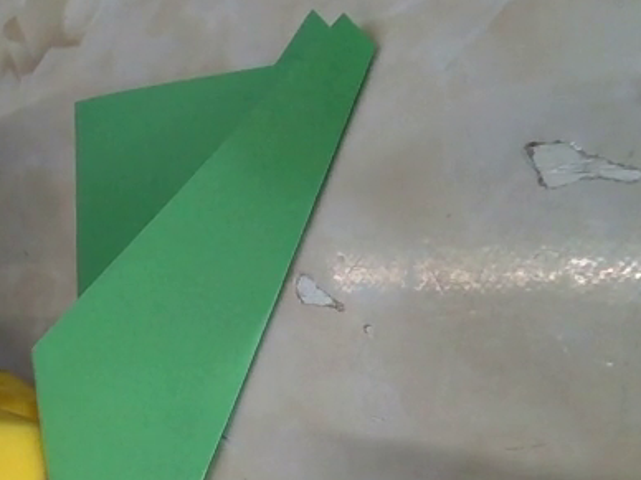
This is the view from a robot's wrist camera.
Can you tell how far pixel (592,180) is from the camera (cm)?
Roughly 10.2 cm.

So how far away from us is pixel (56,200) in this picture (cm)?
Roughly 18.9 cm.

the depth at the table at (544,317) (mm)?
Roughly 106 mm.

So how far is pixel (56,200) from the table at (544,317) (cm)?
Roughly 14.3 cm.

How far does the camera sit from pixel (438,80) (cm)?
Roughly 11.7 cm.

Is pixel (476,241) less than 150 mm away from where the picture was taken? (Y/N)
Y.

